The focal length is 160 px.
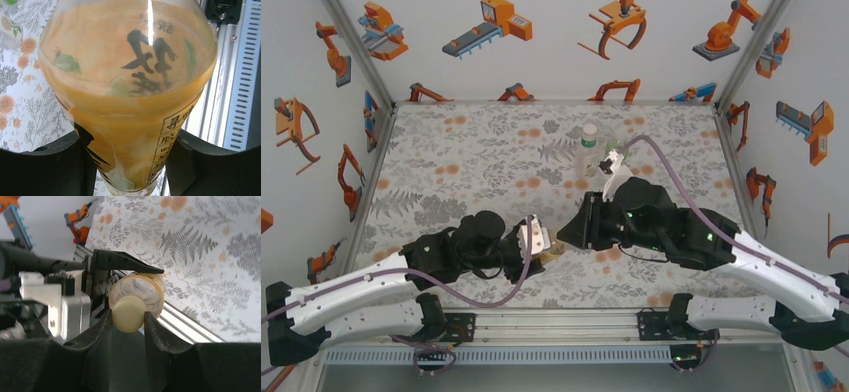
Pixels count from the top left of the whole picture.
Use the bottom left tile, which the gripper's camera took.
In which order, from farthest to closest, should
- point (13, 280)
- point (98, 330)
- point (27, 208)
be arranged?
1. point (27, 208)
2. point (13, 280)
3. point (98, 330)

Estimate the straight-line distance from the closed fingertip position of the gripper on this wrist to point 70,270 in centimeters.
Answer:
11.8

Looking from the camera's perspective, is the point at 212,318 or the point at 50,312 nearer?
the point at 50,312

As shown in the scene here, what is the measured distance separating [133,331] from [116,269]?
0.122 meters

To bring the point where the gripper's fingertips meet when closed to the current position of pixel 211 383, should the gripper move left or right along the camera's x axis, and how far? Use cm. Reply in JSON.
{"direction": "right", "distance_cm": 1.7}

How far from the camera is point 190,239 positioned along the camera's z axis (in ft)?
1.356

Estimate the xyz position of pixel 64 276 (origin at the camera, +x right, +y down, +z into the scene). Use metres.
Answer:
(-0.058, -0.015, 0.138)

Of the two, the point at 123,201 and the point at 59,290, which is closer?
the point at 59,290

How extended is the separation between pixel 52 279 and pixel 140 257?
1.314ft

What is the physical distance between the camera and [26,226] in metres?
0.586

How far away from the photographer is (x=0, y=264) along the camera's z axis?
0.154 metres

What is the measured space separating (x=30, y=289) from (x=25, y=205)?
0.605 m

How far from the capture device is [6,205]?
52.4cm

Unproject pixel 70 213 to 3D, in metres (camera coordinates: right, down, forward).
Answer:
(-0.257, -0.334, 0.672)

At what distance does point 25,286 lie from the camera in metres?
0.118

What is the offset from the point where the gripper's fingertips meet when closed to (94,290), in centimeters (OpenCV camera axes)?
(-4.4, -2.3, 4.9)

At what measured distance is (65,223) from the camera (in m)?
0.676

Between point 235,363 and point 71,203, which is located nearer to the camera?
point 235,363

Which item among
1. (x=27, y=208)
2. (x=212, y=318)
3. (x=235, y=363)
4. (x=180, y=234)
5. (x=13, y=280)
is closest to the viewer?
(x=235, y=363)

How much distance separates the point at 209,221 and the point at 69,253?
61.1 centimetres

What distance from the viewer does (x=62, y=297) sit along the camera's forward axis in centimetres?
13.8

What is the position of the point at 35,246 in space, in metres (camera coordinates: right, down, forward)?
(-0.385, -0.187, 0.641)

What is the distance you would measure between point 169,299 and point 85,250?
458mm

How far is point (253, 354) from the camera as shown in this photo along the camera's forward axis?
3.4 cm

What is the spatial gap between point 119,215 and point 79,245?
0.870 feet

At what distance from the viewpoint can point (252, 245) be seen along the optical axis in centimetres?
33.1

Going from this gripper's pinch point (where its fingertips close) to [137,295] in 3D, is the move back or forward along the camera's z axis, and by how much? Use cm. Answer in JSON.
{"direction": "forward", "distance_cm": 2.8}
